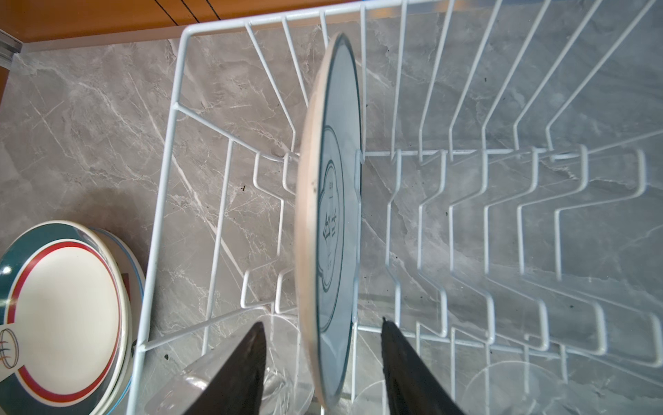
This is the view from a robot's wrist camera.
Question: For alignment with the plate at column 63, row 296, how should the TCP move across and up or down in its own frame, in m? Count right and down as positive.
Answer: [-0.301, 0.127]

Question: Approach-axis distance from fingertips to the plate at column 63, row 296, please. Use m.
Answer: 0.137

